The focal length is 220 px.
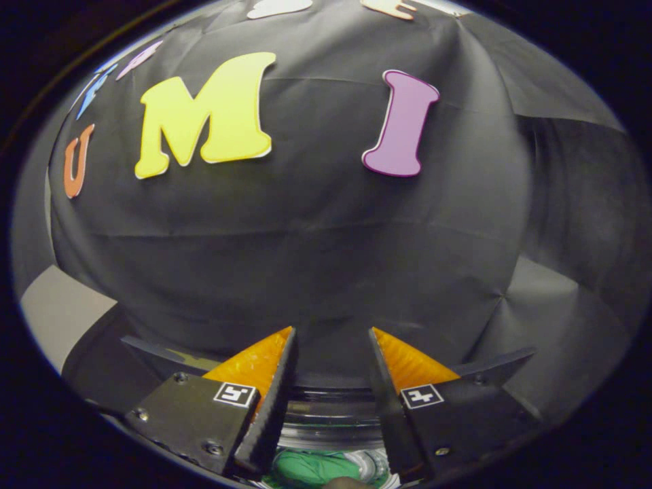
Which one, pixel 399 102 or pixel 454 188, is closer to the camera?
pixel 399 102

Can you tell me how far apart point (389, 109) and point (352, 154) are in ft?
0.477

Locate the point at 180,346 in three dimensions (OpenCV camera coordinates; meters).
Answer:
(-0.634, 0.491, 0.675)

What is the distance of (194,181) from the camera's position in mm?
397

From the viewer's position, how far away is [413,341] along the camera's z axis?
61.5 centimetres

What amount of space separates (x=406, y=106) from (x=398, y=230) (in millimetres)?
334

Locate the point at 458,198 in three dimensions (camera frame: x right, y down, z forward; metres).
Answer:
(0.303, -0.124, 0.429)

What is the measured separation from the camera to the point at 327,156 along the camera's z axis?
1.325ft

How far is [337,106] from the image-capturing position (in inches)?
13.73

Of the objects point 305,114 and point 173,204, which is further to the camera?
point 173,204

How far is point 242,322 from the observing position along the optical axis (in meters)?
0.618

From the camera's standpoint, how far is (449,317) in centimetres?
52.6

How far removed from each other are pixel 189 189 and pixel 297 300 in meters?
0.431

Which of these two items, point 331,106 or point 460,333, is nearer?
point 331,106

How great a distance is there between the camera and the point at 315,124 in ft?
1.202

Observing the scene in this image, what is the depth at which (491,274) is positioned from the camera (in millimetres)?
437

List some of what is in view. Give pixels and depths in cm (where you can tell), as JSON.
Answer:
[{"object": "black cloth wall", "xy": [318, 258], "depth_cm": 52.7}, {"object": "washing machine", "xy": [331, 424]}]

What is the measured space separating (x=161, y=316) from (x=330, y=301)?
0.638 meters
